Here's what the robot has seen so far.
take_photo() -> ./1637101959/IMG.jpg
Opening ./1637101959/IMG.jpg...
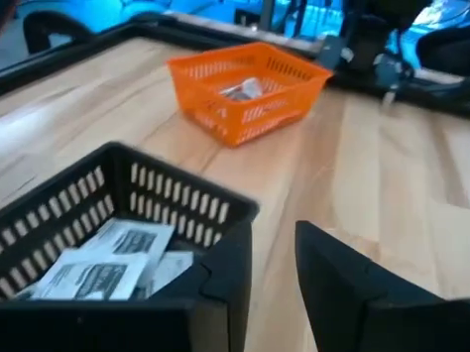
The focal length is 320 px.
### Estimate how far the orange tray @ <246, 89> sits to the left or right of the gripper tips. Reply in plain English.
The horizontal offset in the image from the tool tip to the orange tray @ <246, 89> is 0.4 inches to the left.

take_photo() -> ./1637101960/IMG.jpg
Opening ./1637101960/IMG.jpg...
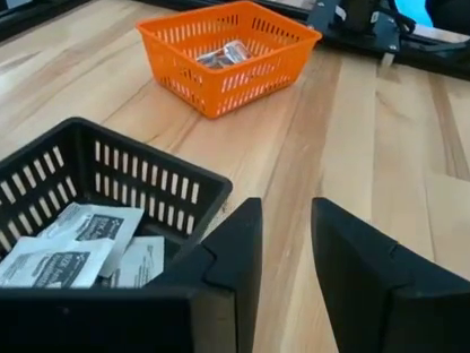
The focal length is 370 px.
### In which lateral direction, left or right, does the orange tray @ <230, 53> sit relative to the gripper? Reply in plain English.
Compared with the jaws, the orange tray @ <230, 53> is off to the left.

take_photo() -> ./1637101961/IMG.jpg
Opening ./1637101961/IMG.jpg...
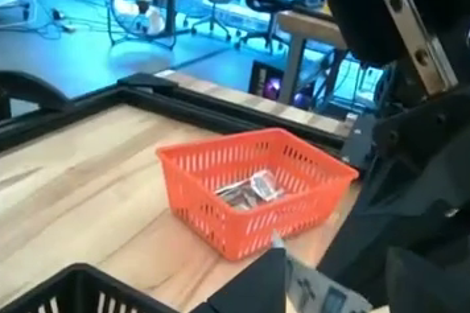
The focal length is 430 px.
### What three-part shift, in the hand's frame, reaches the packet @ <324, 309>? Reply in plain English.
My fingers reach the packet @ <324, 309> once I move 0.1 inches to the left, 0.7 inches down and 0.3 inches forward.

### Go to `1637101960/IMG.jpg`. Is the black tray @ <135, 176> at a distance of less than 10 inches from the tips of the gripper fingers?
yes

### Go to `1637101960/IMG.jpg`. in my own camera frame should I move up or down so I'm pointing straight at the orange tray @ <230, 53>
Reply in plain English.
For the jaws to point directly at the orange tray @ <230, 53>, the camera frame direction is up.

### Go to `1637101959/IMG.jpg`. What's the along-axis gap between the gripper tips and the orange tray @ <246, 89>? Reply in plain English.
The approach-axis offset between the TCP and the orange tray @ <246, 89> is 11.7 inches.

